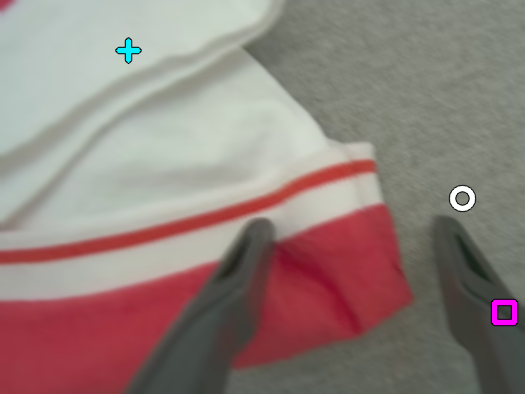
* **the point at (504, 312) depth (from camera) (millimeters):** 67
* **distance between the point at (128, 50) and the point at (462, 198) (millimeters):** 91
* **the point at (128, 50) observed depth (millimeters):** 100
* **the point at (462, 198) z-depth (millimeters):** 99
